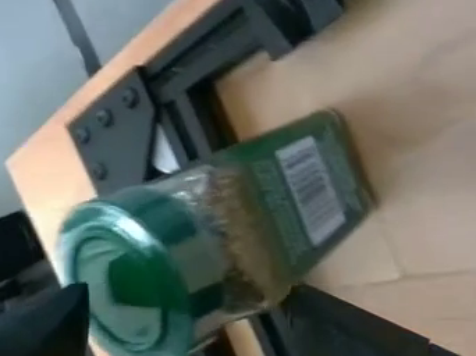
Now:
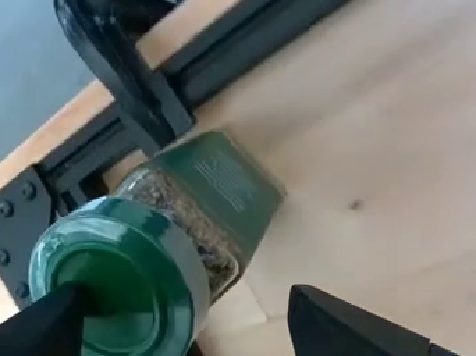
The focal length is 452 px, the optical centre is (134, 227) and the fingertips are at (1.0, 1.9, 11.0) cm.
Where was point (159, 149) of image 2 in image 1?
[290, 49]
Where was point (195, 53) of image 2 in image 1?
out of view
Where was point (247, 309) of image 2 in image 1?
[373, 261]
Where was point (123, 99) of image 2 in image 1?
out of view
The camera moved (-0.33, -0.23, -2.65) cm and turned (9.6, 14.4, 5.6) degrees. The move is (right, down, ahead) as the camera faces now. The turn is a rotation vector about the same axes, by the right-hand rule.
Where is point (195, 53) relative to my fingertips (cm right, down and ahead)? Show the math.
Same point in image 1: out of view, so can't triangulate
Estimated depth ≈ 17.0 cm
Right of the camera = (x − centre x) × depth ÷ focal length = (195 − 134) × 17.0 ÷ 452 = 2.3 cm
Down from the camera = (y − centre y) × depth ÷ focal length = (53 − 227) × 17.0 ÷ 452 = -6.5 cm
Offset = (right, down, depth) − fingertips = (2.3, -6.5, 17.0) − (1.0, 1.9, 11.0) = (1.3, -8.4, 6.0) cm
Would closing now pinch that exact spot? no
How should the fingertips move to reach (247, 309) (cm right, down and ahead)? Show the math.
Same point in image 1: (373, 261)
Lens distortion: small
With the camera's turn undone = (373, 261) rotated by (-9.6, -14.4, -5.6) degrees = (251, 315)
Shift in y = 315 − 309 = 6 px, too small to triangulate
Estimated depth ≈ 20.7 cm
Right of the camera = (x − centre x) × depth ÷ focal length = (247 − 134) × 20.7 ÷ 452 = 5.2 cm
Down from the camera = (y − centre y) × depth ÷ focal length = (309 − 227) × 20.7 ÷ 452 = 3.8 cm
Offset = (right, down, depth) − fingertips = (5.2, 3.8, 20.7) − (1.0, 1.9, 11.0) = (4.2, 1.9, 9.7) cm
Would closing now pinch that exact spot? no
